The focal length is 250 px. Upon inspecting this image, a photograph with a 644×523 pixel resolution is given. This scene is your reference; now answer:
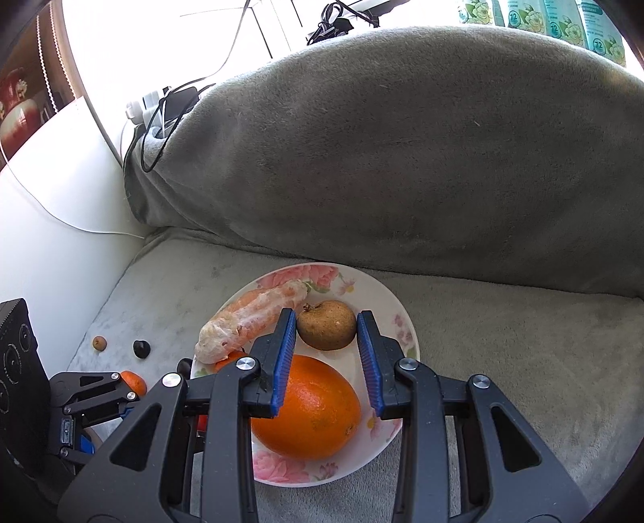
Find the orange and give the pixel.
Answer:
[308,406]

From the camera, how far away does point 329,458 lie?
11.1 centimetres

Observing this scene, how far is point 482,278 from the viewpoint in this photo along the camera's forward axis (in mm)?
185

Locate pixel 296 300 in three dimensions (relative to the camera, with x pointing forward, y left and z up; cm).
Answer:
(18.8, 2.1, -3.6)

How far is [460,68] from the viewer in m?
0.08

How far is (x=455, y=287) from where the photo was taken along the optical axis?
0.19 meters

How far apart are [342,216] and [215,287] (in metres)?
0.19

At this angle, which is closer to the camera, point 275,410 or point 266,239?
point 275,410

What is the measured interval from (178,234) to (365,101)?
0.43 meters

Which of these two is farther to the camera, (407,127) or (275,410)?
(407,127)

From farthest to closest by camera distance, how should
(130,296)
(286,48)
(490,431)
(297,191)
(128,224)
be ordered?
(286,48) > (128,224) > (130,296) > (297,191) > (490,431)

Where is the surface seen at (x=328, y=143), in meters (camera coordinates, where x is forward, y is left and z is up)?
(0.151, -0.003, 0.073)

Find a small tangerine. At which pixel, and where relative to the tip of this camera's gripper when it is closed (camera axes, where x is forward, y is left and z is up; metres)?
(135, 381), offset (0.060, 0.211, -0.106)

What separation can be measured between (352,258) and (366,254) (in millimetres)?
15

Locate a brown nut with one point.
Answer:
[99, 343]

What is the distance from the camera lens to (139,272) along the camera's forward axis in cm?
38.8

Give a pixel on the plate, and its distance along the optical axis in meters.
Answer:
(407, 322), 0.155 meters

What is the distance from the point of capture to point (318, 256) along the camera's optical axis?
258mm

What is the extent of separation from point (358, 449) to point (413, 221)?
0.16 m

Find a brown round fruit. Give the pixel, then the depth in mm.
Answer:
(327, 330), 111 mm

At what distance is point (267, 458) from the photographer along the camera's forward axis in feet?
0.39

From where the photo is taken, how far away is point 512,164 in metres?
0.11
